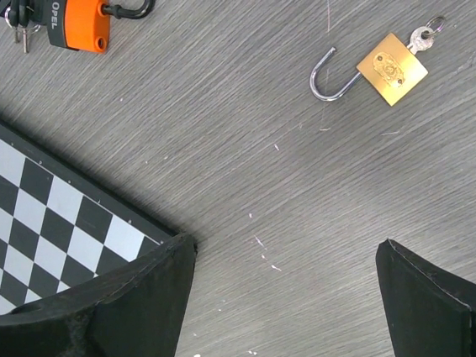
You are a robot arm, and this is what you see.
* **the chessboard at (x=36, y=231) axial distance ahead of gripper (metres):** 0.124
* **the chessboard horizontal side vs hand:** left
